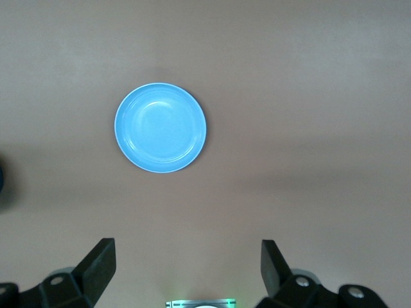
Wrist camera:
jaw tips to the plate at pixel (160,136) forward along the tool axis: 40.6cm
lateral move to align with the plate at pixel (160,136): 9.1cm to the left
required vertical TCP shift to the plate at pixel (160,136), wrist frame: 5.5cm up
